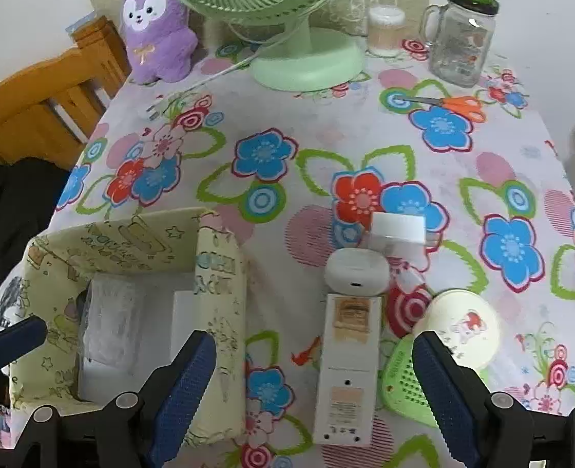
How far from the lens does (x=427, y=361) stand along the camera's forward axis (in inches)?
3.69

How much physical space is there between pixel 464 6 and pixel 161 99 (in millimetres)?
449

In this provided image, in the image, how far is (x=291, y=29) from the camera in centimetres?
37.3

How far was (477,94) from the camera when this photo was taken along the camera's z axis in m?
0.367

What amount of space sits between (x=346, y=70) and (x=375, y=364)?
375 millimetres

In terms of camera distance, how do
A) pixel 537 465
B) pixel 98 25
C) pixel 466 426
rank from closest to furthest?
pixel 466 426 → pixel 537 465 → pixel 98 25

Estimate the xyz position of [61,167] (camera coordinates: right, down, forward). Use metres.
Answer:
(-0.711, -0.216, 0.791)

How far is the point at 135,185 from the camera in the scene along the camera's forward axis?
36.7 centimetres

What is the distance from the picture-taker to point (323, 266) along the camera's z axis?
28.2cm

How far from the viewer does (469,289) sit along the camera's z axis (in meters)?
0.249

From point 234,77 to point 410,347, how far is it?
0.435 m

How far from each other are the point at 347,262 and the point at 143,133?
34.9 cm

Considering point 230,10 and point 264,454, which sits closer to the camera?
point 264,454

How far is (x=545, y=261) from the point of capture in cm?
24.5

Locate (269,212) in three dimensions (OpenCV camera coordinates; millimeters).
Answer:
(-18, -22, 315)

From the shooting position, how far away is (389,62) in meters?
0.415

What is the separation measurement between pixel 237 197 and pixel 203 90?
22.6 centimetres

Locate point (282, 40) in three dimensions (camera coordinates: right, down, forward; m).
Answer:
(-0.012, -0.274, 0.389)

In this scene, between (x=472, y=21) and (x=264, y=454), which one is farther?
(x=472, y=21)

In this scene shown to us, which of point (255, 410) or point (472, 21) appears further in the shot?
point (472, 21)

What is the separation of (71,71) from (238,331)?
25.54 inches

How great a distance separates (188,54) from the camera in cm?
44.4

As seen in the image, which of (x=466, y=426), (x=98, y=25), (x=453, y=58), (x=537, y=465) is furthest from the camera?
(x=98, y=25)
